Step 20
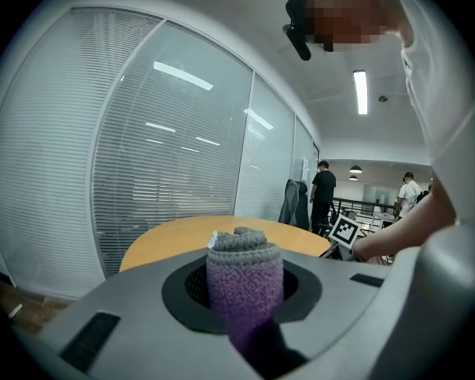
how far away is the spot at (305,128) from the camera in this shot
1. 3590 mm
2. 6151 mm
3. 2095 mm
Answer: 3. 2095 mm
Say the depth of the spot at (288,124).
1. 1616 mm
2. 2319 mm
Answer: 1. 1616 mm
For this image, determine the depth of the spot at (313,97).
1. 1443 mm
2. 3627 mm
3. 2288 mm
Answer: 3. 2288 mm
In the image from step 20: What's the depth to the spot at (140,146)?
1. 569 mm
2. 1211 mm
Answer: 1. 569 mm
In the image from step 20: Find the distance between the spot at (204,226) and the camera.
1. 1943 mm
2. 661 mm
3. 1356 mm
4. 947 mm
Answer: 2. 661 mm
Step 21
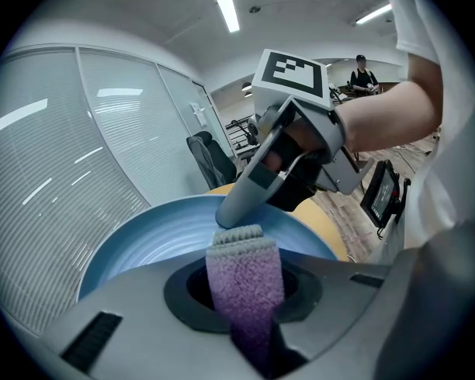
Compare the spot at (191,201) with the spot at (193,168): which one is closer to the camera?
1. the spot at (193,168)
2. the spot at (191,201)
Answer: 2. the spot at (191,201)
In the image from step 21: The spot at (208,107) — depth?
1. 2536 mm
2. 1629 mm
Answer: 1. 2536 mm
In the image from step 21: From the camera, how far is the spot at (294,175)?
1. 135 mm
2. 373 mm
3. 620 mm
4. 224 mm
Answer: 1. 135 mm
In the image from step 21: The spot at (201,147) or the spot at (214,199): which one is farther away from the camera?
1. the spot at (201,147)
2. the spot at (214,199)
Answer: 1. the spot at (201,147)
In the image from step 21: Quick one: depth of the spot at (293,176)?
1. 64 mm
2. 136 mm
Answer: 2. 136 mm
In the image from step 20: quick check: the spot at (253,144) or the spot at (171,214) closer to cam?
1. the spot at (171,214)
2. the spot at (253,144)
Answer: 1. the spot at (171,214)
